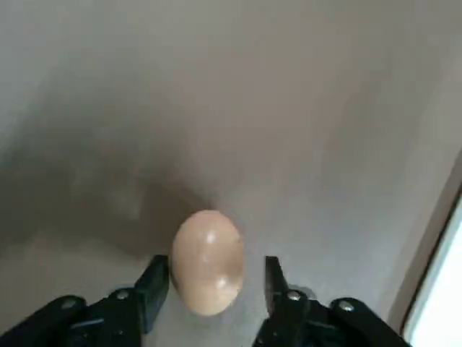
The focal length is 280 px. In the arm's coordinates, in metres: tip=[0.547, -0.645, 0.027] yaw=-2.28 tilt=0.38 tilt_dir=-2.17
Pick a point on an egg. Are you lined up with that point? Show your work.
Egg: at (207, 249)
Spot straight below the gripper: (217, 268)
Offset right in the image ≈ -0.010 m
Offset up in the image ≈ 0.018 m
Image right, in the arm's axes = (cos(yaw), sin(yaw)) = (cos(-2.28), sin(-2.28)) = (-0.651, -0.759)
Image up, in the arm's axes = (-sin(yaw), cos(yaw)) = (0.759, -0.651)
Move = offset right * image right + offset up * image up = -0.010 * (-0.651, -0.759) + 0.018 * (0.759, -0.651) = (0.020, -0.004) m
New position = tip + move = (0.547, -0.645) + (0.020, -0.004) = (0.567, -0.649) m
Distance to move = sqrt(0.020^2 + (-0.004)^2) = 0.02040 m
Lined up (within 0.02 m)? 0.02040 >= 0.02, so no
